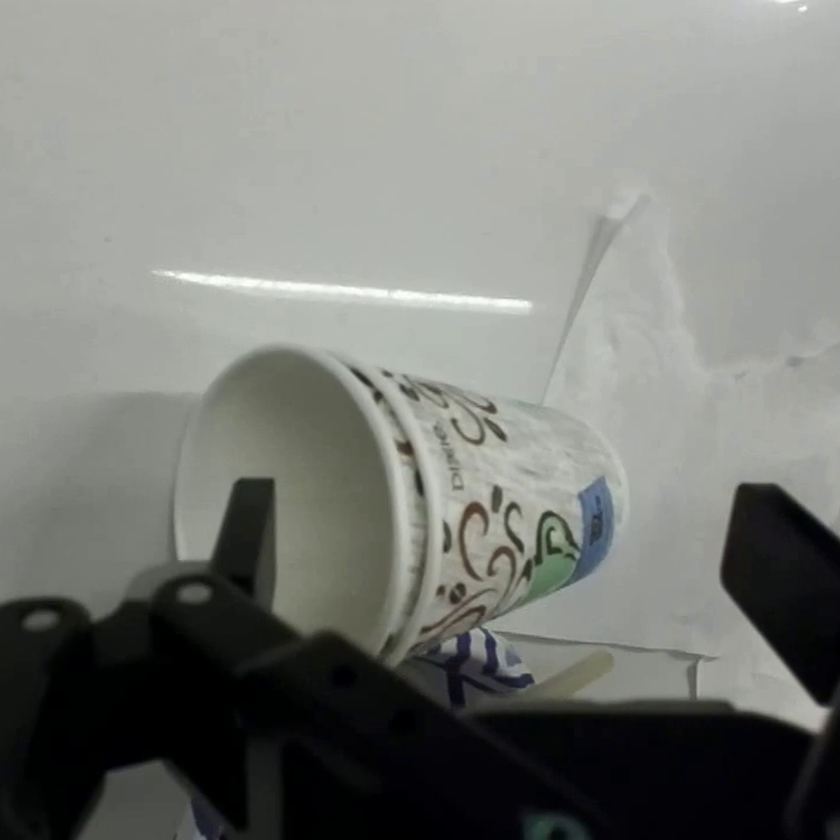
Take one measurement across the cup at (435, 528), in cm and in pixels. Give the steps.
Real size ~ 13.3 cm
Endpoints: (178, 463), (598, 570)
Apparent size = sqrt((598 - 178)**2 + (570 - 463)**2) = 433 px
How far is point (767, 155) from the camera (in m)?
0.373
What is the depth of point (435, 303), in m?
0.287
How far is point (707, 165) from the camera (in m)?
0.351
